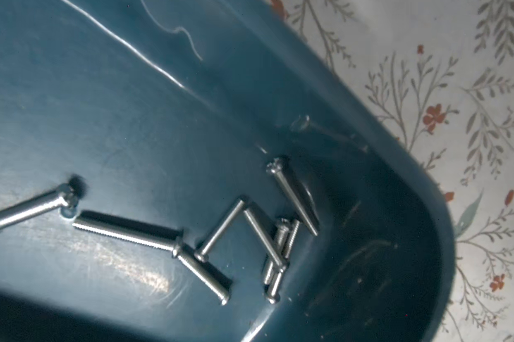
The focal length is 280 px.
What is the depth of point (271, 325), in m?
0.153
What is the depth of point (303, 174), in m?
0.131
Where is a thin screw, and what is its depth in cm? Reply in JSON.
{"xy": [278, 171], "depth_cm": 12.7}
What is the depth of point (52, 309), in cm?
12.6
